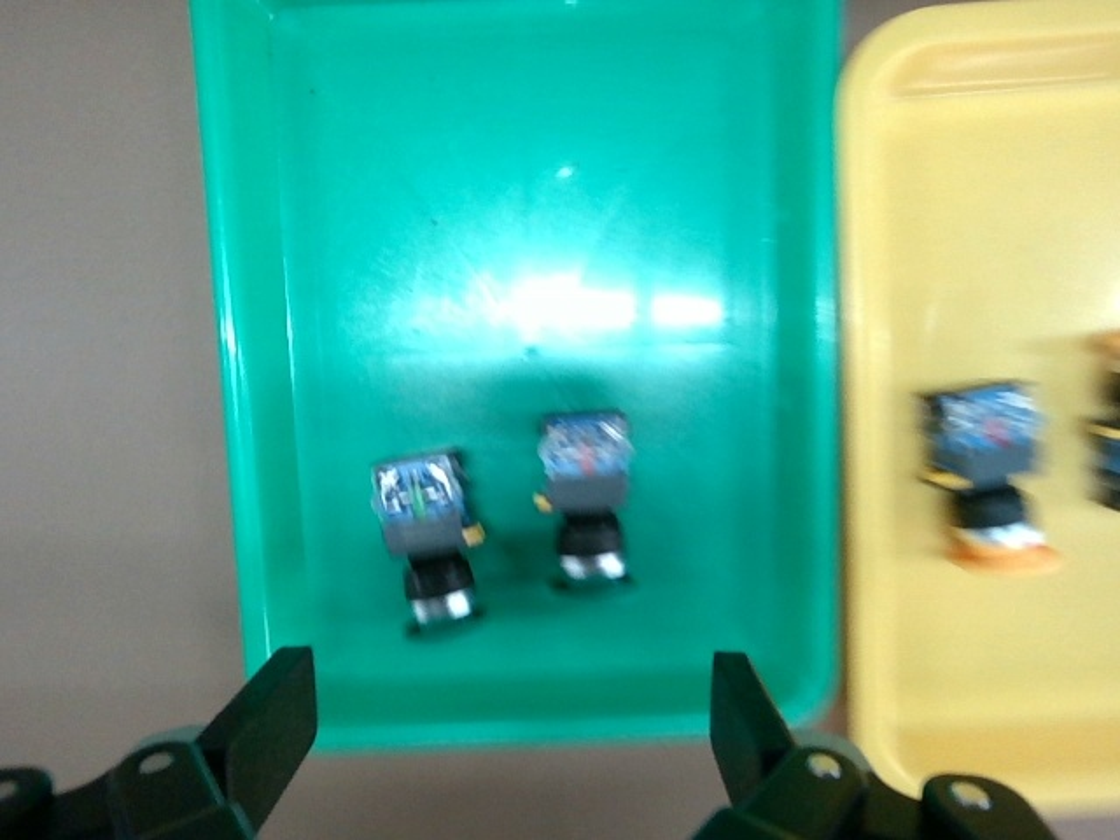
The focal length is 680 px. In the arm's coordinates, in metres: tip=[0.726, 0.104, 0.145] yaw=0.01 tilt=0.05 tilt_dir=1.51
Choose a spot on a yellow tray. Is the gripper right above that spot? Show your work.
Yellow tray: at (982, 105)
Spot straight below the gripper: (536, 534)
Offset right in the picture: about 0.195 m
Offset up in the picture: about 0.184 m
Picture right, in the arm's axes = (cos(yaw), sin(yaw)) = (cos(0.01), sin(0.01)) = (1.000, 0.010)
Picture up, in the arm's axes = (-sin(yaw), cos(yaw)) = (-0.010, 1.000)
Move = offset right * picture right + offset up * picture up = 0.195 * (1.000, 0.010) + 0.184 * (-0.010, 1.000) = (0.193, 0.186) m
New position = tip + move = (0.726, 0.104) + (0.193, 0.186) = (0.919, 0.290) m
Distance to move = sqrt(0.193^2 + 0.186^2) = 0.268 m
Lined up (within 0.02 m)? 0.268 >= 0.02, so no
